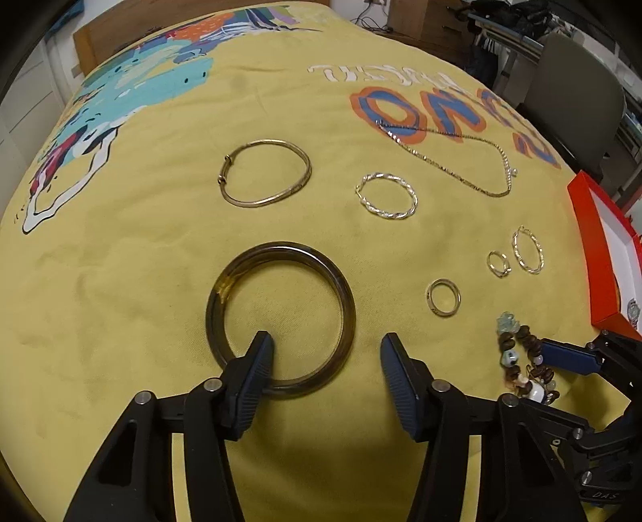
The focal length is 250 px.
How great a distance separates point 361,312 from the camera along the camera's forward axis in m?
0.120

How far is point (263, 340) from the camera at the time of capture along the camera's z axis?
10.4cm

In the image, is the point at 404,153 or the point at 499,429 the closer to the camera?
the point at 499,429

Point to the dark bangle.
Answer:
[281, 317]

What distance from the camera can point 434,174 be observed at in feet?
0.558

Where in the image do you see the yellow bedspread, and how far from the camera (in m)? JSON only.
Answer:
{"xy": [120, 281], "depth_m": 0.121}

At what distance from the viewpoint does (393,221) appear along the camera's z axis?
0.475 feet

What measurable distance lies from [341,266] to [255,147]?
0.123 m

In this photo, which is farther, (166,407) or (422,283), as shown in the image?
(422,283)

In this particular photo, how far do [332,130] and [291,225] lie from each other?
0.106 metres

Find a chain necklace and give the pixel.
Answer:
[454,161]

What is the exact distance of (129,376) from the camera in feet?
0.323

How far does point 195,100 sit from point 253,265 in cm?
26.0

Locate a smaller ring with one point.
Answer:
(498, 263)

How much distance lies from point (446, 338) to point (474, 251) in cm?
6.5

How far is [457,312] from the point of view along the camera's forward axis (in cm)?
12.2

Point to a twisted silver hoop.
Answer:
[387,195]

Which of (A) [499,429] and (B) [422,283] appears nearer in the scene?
(A) [499,429]

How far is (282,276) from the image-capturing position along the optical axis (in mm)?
127

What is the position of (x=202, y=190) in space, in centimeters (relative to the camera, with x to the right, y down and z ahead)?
(-8.7, -5.9, 15.2)

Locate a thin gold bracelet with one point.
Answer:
(265,173)

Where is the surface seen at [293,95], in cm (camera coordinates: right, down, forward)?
(-3.6, -19.4, 21.6)

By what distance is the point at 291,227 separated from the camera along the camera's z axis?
0.140m
